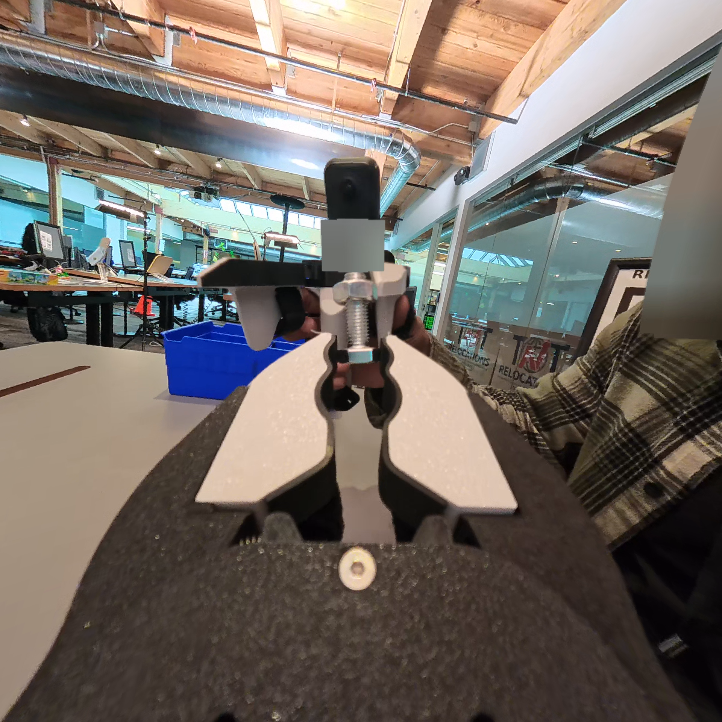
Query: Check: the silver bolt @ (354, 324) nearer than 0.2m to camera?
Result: yes
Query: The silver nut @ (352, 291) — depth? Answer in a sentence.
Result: It's about 0.13m away.
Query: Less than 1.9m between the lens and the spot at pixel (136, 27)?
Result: no
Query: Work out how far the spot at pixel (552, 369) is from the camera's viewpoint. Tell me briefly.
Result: Estimated at 2.56m.
